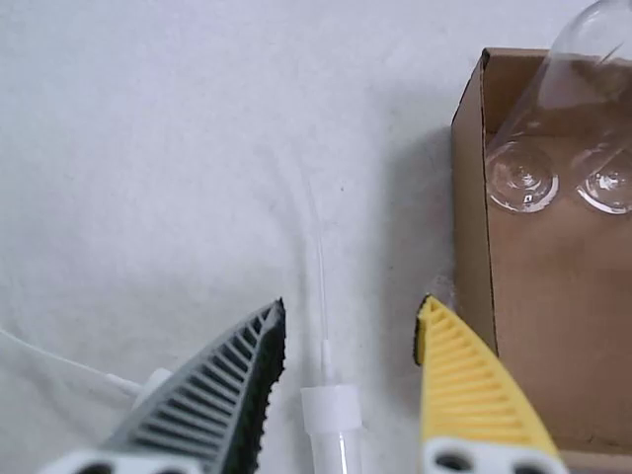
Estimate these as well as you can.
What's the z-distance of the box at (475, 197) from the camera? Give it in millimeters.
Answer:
174 millimeters
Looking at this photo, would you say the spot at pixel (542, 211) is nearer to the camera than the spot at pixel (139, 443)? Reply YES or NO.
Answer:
NO
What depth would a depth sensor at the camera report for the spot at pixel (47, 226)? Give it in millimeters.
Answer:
217 millimeters
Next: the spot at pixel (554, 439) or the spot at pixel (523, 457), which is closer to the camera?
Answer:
the spot at pixel (523, 457)
